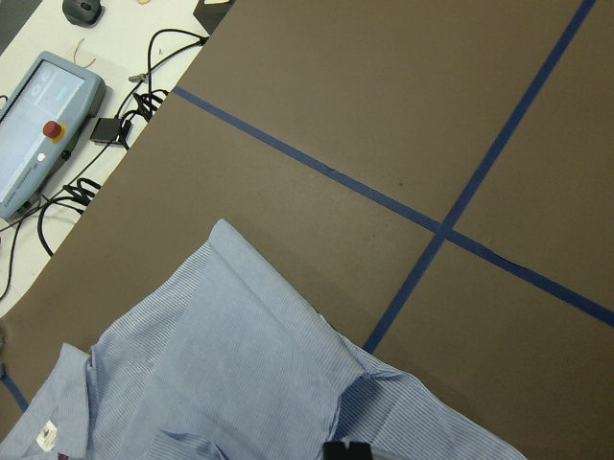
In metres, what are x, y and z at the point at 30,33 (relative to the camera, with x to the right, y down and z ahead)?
(-0.628, -0.443, 0.997)

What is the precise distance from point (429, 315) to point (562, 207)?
0.452 feet

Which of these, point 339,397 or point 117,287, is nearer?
point 339,397

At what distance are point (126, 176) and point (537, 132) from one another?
1.530 feet

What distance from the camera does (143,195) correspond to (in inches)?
21.25

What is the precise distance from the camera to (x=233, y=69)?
1.827 ft

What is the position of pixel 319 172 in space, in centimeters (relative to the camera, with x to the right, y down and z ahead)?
(1.2, -5.8, 45.7)

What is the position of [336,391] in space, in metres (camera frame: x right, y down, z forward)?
(0.022, 0.129, 0.352)

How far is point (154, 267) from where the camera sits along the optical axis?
49.4cm

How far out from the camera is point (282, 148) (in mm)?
486

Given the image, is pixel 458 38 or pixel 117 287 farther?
pixel 117 287

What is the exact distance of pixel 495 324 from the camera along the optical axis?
0.345 meters

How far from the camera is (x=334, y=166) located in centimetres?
45.2

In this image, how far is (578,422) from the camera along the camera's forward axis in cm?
30.4

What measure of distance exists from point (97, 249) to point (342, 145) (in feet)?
1.053

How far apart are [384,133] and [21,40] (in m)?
0.974

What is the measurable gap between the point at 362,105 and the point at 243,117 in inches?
5.72

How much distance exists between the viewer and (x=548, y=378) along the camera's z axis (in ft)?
1.049

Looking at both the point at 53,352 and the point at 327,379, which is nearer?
the point at 327,379

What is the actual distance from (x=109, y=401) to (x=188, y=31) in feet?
2.043

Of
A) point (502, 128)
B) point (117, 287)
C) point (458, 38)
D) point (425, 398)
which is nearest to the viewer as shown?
point (425, 398)

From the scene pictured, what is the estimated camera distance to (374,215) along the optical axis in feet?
1.366

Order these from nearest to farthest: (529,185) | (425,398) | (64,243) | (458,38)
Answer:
(425,398) → (529,185) → (458,38) → (64,243)
